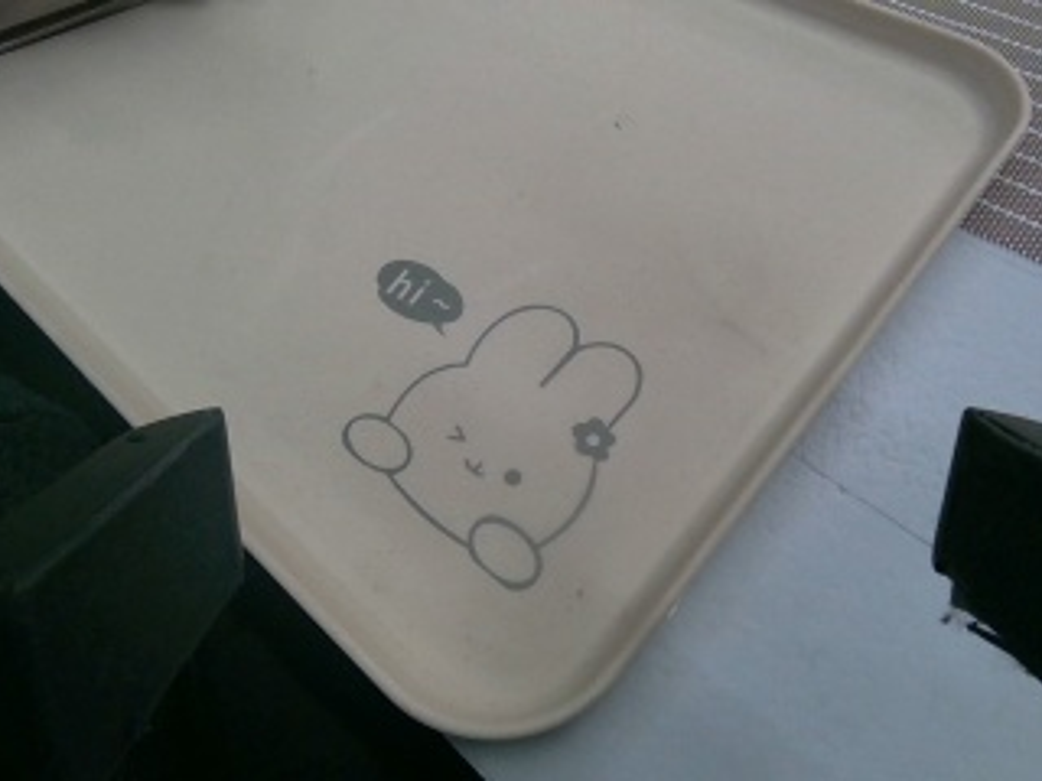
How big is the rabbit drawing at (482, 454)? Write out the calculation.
Actual span ≈ 6.6 cm
Endpoints: (427, 518), (582, 342)
Span in the image = √((582 - 427)² + (518 - 342)²) = 235 px
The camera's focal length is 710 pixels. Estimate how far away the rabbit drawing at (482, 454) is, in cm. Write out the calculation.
Distance from the camera = focal length · actual span / span in the image = 710 · 6.6 / 235 = 19.9 cm
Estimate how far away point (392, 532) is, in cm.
18.2
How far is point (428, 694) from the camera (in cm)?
16.0
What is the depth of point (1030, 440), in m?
0.082
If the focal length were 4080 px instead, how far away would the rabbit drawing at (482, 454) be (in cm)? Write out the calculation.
Distance from the camera = focal length · actual span / span in the image = 4080 · 6.6 / 235 = 114.6 cm
